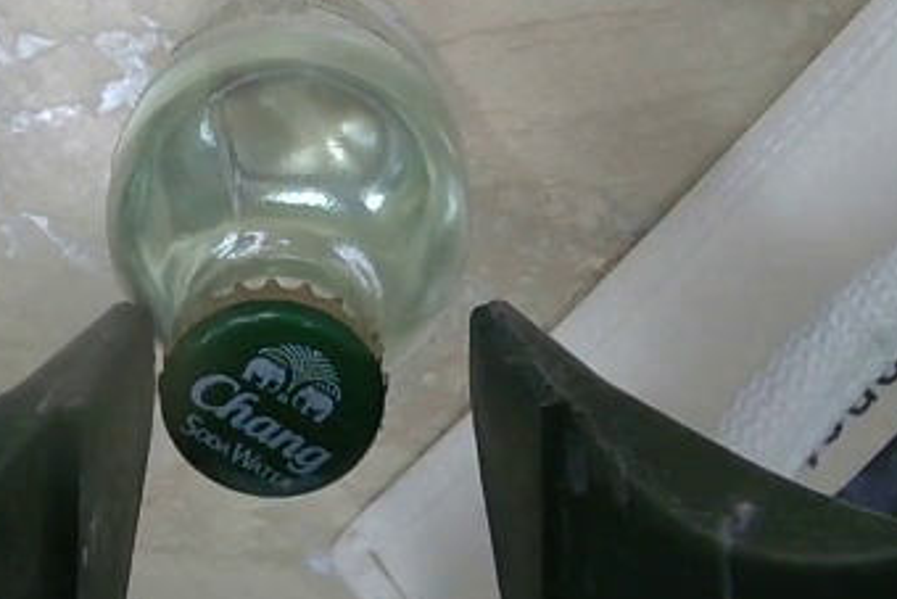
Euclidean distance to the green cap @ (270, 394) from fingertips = 0.03 m
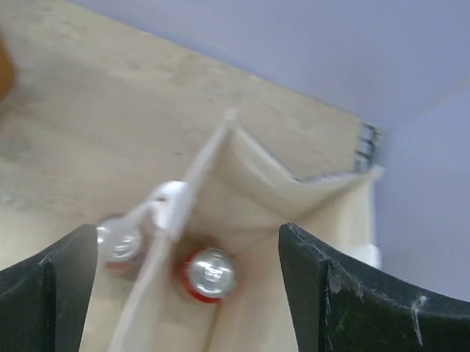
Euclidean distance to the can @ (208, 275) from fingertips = 0.29 m
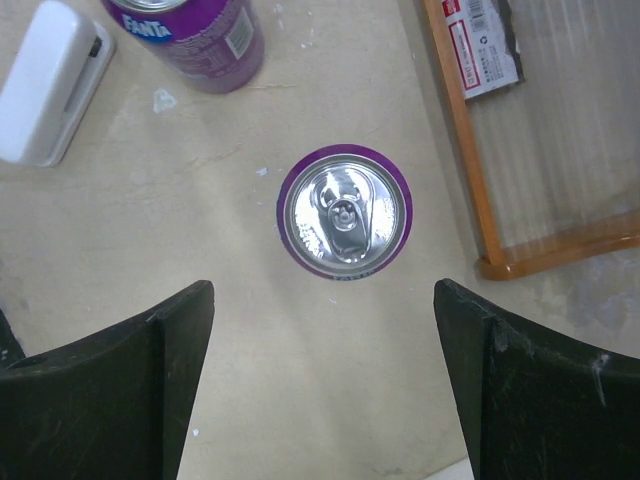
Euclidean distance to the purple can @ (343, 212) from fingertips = 0.04 m
